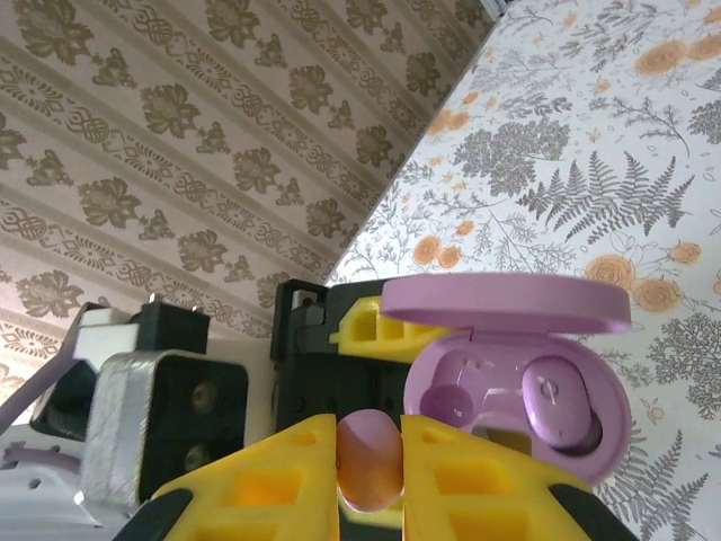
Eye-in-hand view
<question>Give the depth of the surface at <136, 364> relative to the camera. Use cm.</question>
<answer>11.8 centimetres.</answer>
<question>depth from camera for the surface at <450, 112>
Use cm.</question>
<answer>64.0 centimetres.</answer>
<question>How far off is the surface at <564, 156> from whoever took this picture? Use cm.</question>
<answer>46.1 centimetres.</answer>
<question>Which has the lower depth value, the surface at <571, 327> or the surface at <641, 346>?</question>
<answer>The surface at <571, 327>.</answer>
<question>What's the depth to the surface at <456, 200>? Use cm.</question>
<answer>54.7 centimetres.</answer>
<question>What's the depth to the surface at <454, 309>? Use cm.</question>
<answer>9.6 centimetres.</answer>
